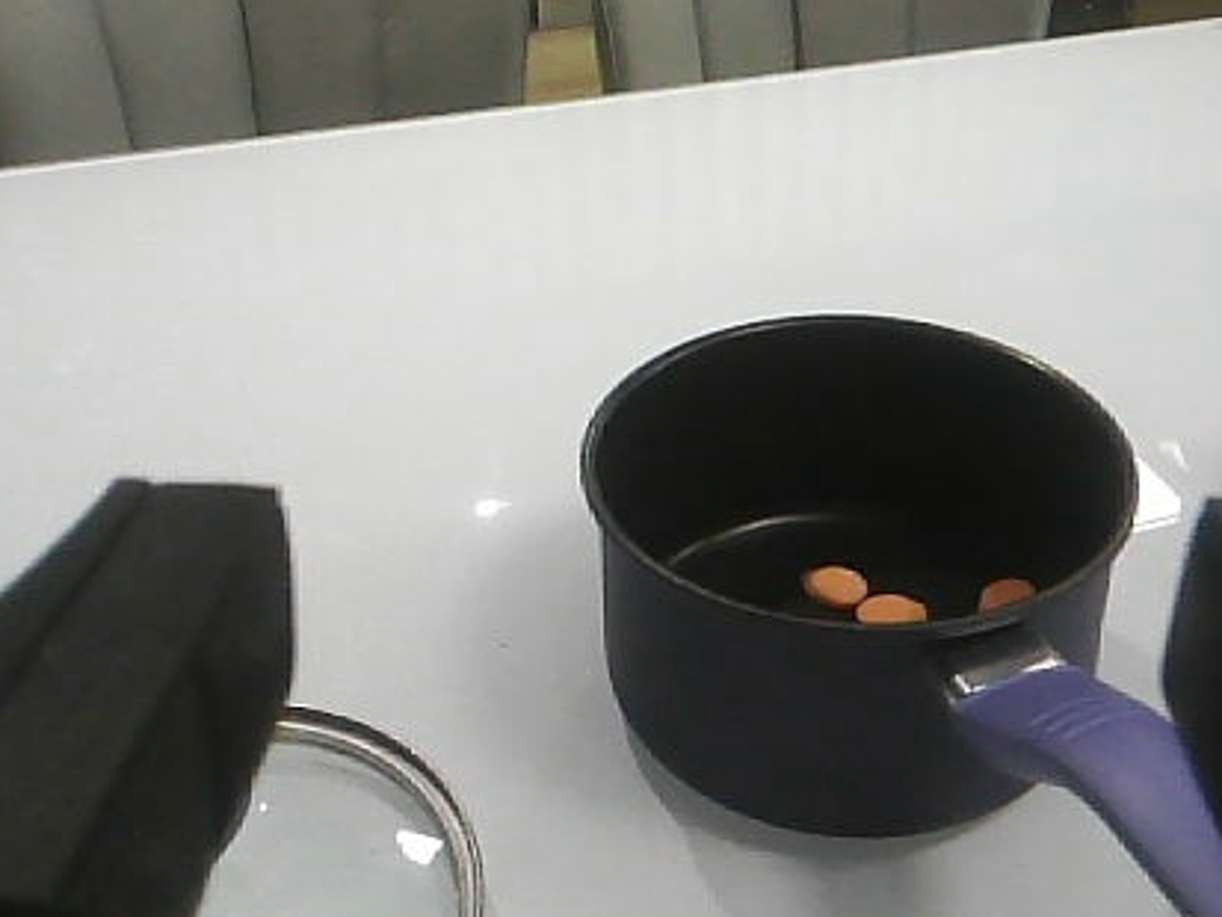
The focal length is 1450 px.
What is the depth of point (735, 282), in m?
0.741
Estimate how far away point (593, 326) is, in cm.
70.0
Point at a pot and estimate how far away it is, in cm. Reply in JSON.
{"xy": [912, 454], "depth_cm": 52.7}
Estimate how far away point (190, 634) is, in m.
0.087
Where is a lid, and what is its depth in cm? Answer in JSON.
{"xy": [341, 912], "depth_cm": 40.4}
